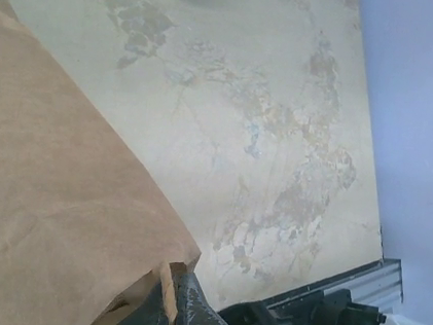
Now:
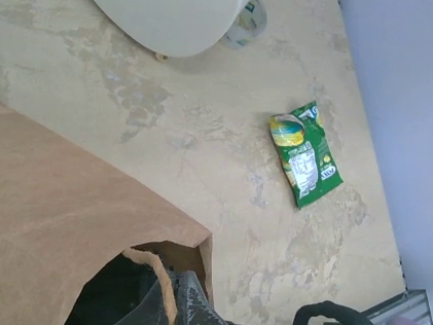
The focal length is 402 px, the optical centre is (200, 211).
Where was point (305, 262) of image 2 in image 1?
[291, 218]
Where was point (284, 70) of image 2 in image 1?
[292, 18]
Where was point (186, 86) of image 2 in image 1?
[191, 19]
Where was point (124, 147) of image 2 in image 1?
[121, 74]
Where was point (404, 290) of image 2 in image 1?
[380, 258]
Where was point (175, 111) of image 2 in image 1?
[176, 43]
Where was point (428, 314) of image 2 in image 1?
[399, 283]
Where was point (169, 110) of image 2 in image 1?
[170, 41]
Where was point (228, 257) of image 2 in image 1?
[216, 203]
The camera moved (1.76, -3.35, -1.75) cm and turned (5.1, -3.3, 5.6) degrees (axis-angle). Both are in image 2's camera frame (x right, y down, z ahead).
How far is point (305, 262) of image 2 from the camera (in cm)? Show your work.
Match in image 1: (291, 218)
Lens distortion: small
With the camera's turn undone = (291, 218) rotated by (-5.1, 3.3, -5.6) degrees = (318, 244)
Parallax in y = 244 − 262 = -18 px
Pixels from centre = 244 − 211 = 33 px
Depth = (focal length × move down − pixels from centre × move ahead) / parallax = (402 × (-3.35) − 33 × (-1.75)) / (-18) = (-1346.7 − (-57.75)) / (-18) = -1288.95 / (-18) = 71.6 cm
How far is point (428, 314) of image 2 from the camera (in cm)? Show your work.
Match in image 1: (399, 283)
Lens distortion: small
With the camera's turn undone = (399, 283) rotated by (-5.1, 3.3, -5.6) degrees = (441, 301)
Parallax in x = 441 − 428 = 13 px
Pixels from centre = 441 − 200 = 241 px
Depth = (focal length × move right − pixels from centre × move ahead) / parallax = (402 × 1.76 − 241 × (-1.75)) / 13 = (707.52 − (-421.75)) / 13 = 1129.27 / 13 = 86.9 cm
